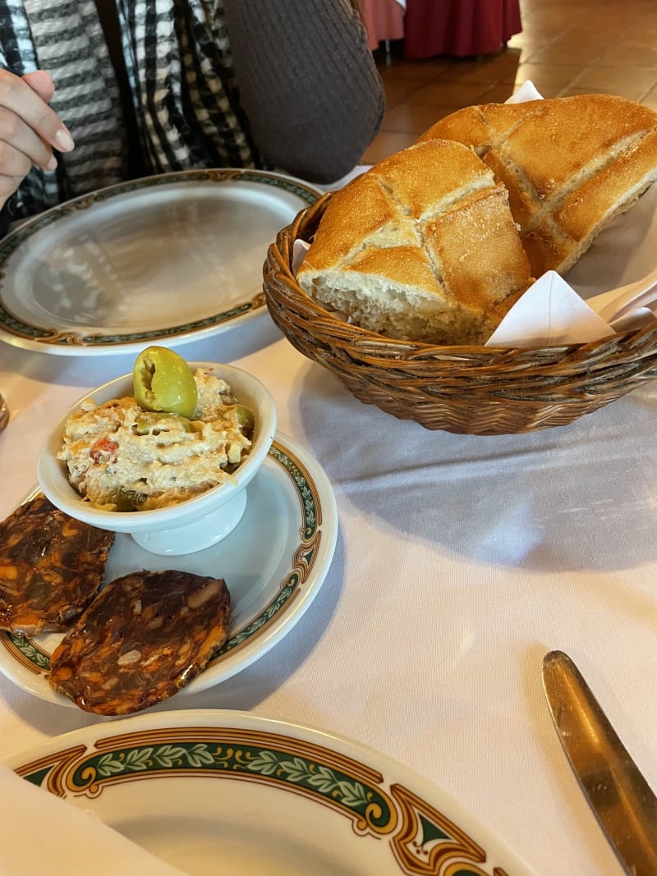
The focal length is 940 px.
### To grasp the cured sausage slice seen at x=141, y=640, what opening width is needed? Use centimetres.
4.6 centimetres

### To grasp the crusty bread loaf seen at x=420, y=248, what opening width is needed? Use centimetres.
9.8 centimetres

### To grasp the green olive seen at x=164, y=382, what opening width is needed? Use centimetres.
2.5 centimetres

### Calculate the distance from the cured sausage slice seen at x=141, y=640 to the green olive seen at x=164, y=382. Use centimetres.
10.2 centimetres

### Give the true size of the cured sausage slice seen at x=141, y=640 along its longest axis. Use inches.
2.8 inches

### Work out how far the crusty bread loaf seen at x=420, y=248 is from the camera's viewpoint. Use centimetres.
42.0 centimetres

